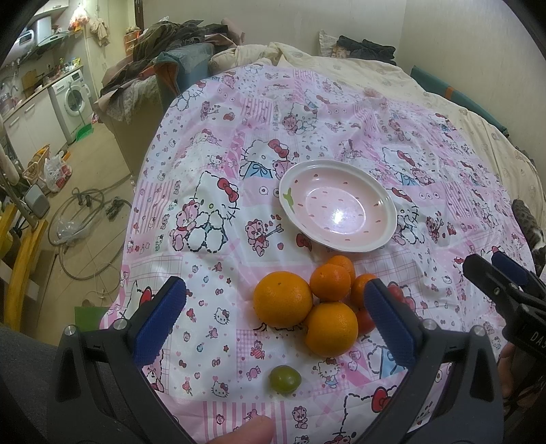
Is the patterned cloth at (212, 164) at a shallower depth than the small green fruit at (285, 375)? True or false?
False

How far is it from the pink plate at (337, 212) over to the patterned cloth at (212, 164), in inches?
The distance is about 8.8 inches.

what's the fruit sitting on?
It's sitting on a white and pink fabric printed with cartoon cats.

What's the camera-distance offset of the surface at (279, 123) beyond the surface at (178, 195), in inches?
The surface at (279, 123) sits 7.4 inches further back.

What is the distance between the camera and the surface at (291, 240), in inches?
Looks like 11.1 inches.

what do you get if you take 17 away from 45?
You get 28.

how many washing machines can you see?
just one

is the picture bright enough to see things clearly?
Yes, the scene is well lit and mostly clear.

